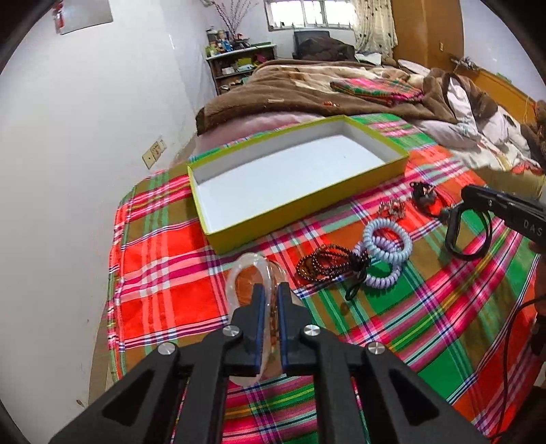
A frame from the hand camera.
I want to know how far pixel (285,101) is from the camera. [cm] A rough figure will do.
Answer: It's roughly 46 centimetres from the lens.
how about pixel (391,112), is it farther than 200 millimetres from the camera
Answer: yes
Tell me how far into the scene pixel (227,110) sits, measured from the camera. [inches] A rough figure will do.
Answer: 18 inches.
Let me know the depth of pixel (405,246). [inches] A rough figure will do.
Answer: About 7 inches.
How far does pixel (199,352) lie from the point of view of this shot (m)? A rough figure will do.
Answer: Approximately 0.06 metres.
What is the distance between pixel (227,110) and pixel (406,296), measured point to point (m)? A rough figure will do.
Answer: It comes to 0.53 metres.
